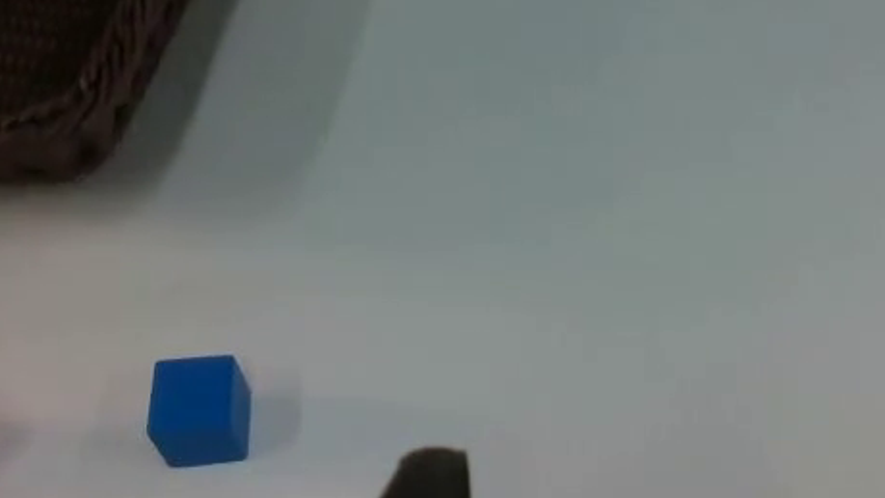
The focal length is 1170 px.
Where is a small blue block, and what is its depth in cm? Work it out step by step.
Pixel: (201, 394)
Edge pixels: (198, 358), (198, 464)
Size in the image = 464 - 358 = 106 px
True size ~ 3.8 cm
Distance = focal length * true size / size in the image = 1170 * 3.8 / 106 = 41.9 cm
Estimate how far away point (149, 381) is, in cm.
45.8
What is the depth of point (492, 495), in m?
0.420
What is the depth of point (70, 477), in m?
0.432
